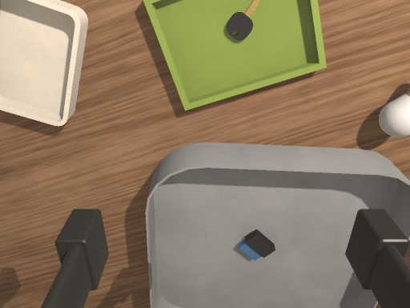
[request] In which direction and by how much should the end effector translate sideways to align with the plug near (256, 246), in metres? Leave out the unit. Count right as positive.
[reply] +0.052
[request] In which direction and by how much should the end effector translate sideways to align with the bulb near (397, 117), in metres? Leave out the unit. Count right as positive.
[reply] +0.156
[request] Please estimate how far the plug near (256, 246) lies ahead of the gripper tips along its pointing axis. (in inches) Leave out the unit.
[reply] 7.1
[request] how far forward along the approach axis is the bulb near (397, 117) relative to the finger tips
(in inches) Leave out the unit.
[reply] 6.4
